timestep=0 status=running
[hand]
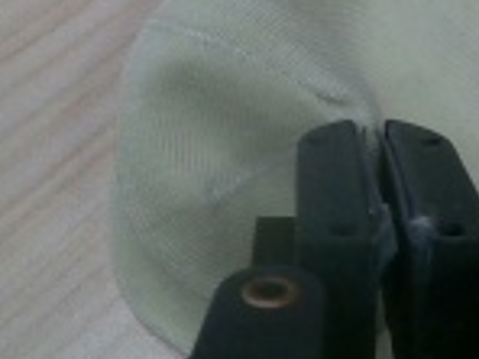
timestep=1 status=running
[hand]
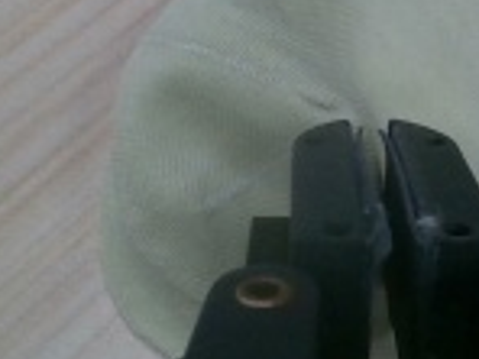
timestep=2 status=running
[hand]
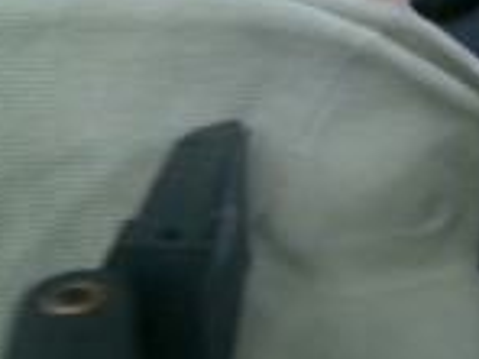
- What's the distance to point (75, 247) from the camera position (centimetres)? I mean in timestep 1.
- 12.2cm
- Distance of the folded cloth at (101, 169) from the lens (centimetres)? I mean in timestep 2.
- 9.4cm
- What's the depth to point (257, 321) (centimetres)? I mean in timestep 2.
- 9.8cm
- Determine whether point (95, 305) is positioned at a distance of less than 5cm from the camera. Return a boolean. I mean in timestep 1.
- False
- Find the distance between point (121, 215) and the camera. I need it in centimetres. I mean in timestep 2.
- 9.5cm
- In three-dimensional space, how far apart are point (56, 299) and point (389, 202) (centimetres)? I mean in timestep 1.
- 6.3cm
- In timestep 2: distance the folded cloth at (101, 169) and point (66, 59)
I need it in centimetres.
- 1.5cm
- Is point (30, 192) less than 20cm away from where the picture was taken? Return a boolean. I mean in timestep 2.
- True
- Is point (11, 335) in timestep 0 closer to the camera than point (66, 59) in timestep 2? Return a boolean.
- False
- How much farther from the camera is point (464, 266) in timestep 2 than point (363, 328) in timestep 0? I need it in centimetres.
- 2.6cm
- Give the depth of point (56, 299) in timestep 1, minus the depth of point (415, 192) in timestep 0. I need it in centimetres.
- 4.2cm
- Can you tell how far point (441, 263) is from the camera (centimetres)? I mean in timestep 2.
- 10.0cm
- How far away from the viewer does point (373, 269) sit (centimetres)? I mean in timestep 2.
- 10.0cm
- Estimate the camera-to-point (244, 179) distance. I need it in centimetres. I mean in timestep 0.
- 10.4cm
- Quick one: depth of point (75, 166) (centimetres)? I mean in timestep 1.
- 13.1cm
